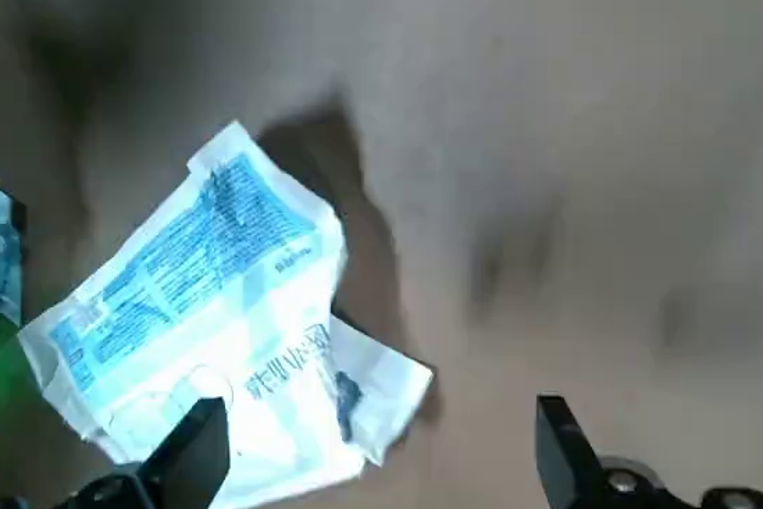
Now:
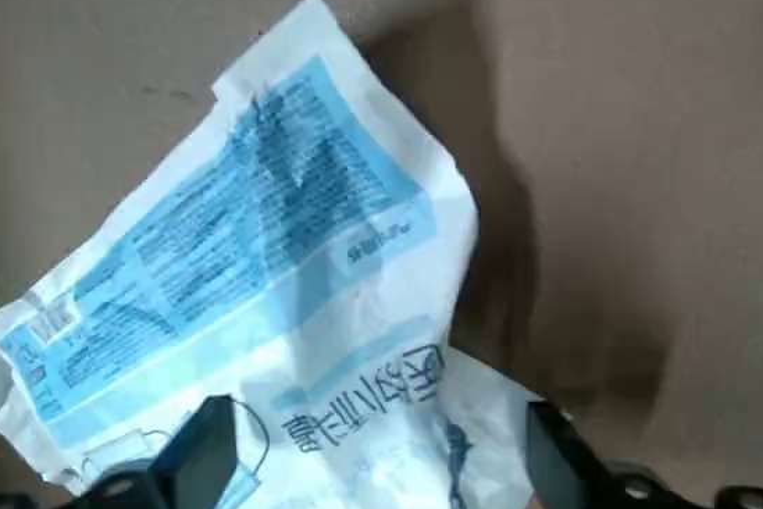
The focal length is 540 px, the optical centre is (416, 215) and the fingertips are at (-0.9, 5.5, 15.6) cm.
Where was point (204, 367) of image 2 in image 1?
[190, 344]
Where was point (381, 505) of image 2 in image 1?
[304, 434]
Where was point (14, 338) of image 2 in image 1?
[61, 329]
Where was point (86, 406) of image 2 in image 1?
[112, 376]
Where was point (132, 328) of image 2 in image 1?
[143, 319]
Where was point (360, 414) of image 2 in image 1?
[287, 371]
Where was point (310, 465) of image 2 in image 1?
[259, 407]
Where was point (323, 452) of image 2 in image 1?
[264, 398]
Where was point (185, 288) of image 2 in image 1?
[176, 290]
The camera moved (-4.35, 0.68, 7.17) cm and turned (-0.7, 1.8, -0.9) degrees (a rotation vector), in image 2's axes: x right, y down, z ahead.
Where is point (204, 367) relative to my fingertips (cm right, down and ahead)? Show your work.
Match in image 1: (190, 344)
Lens distortion: small
Corrected for the turn = (190, 344) rotated by (0.7, -1.8, 0.9) degrees = (168, 335)
Shift in x = 168 - 204 = -36 px
Pixels from centre = 168 - 416 = -248 px
Depth = (focal length * move right - pixels from centre * move ahead) / shift = (540 * (-4.35) - (-248) * 7.17) / (-36) = (-2349 - (-1778.16)) / (-36) = -570.84 / (-36) = 15.9 cm
Right of the camera = (x - centre x) * depth / focal length = (204 - 416) * 15.9 / 540 = -6.2 cm
Down from the camera = (y - centre y) * depth / focal length = (367 - 215) * 15.9 / 540 = 4.5 cm
Offset = (right, down, depth) - fingertips = (-6.2, 4.5, 15.9) - (-0.9, 5.5, 15.6) = (-5.3, -1.0, 0.3) cm
If I closed now, would that point be between the fingertips? no
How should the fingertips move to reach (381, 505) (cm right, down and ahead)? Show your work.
Match in image 1: (304, 434)
Lens distortion: small
Corrected for the turn = (304, 434) rotated by (0.7, -1.8, 0.9) degrees = (283, 426)
Shift in x = 283 - 381 = -98 px
Pixels from centre = 283 - 416 = -133 px
Depth = (focal length * move right - pixels from centre * move ahead) / shift = (540 * (-4.35) - (-133) * 7.17) / (-98) = (-2349 - (-953.61)) / (-98) = -1395.39 / (-98) = 14.2 cm
Right of the camera = (x - centre x) * depth / focal length = (381 - 416) * 14.2 / 540 = -0.9 cm
Down from the camera = (y - centre y) * depth / focal length = (505 - 215) * 14.2 / 540 = 7.6 cm
Offset = (right, down, depth) - fingertips = (-0.9, 7.6, 14.2) - (-0.9, 5.5, 15.6) = (0.0, 2.1, -1.4) cm
If I closed now, would that point be between the fingertips? no
